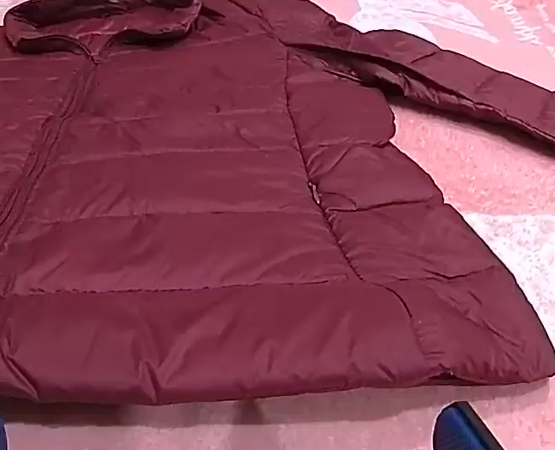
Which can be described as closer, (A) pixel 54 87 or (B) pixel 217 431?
(B) pixel 217 431

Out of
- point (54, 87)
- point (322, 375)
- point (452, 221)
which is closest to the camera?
point (322, 375)

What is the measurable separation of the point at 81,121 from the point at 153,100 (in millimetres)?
61

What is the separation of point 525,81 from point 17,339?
1.728ft

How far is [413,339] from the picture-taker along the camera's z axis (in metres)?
0.196

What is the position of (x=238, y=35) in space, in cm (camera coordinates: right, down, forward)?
(-3.6, -19.6, 52.5)

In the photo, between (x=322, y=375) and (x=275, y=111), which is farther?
(x=275, y=111)

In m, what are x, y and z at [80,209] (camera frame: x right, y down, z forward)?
(-0.107, -0.009, 0.277)

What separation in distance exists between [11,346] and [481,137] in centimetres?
36.8

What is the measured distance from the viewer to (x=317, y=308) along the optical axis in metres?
0.208

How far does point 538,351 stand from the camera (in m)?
0.214

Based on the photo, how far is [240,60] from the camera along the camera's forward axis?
478 millimetres

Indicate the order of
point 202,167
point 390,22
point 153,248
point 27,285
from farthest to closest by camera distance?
point 390,22 > point 202,167 > point 153,248 > point 27,285

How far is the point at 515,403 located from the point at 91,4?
603 millimetres

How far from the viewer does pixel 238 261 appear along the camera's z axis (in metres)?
0.243

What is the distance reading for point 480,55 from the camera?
571 mm

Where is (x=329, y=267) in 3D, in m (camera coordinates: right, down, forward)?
(0.025, 0.020, 0.251)

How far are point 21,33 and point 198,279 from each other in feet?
1.520

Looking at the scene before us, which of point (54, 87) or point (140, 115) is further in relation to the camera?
point (54, 87)

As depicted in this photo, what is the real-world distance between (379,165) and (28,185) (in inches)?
8.54

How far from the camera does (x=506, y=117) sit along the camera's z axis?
40.0 cm

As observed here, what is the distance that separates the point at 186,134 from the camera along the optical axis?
0.352 meters

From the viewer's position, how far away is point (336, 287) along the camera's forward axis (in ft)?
0.729
